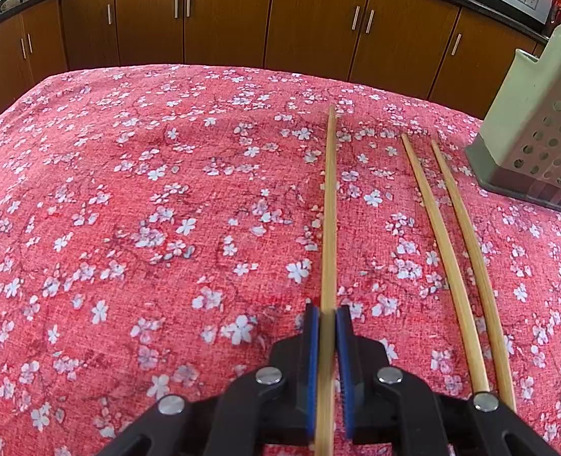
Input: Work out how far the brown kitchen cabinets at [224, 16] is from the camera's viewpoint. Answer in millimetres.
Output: 1015 millimetres
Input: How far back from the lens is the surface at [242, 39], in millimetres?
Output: 1088 millimetres
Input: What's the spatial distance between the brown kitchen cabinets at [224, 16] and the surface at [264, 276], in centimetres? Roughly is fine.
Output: 125 centimetres
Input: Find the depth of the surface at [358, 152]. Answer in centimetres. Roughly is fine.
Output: 19 centimetres
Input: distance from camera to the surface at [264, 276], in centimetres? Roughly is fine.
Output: 13 centimetres
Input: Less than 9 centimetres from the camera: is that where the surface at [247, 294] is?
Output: no
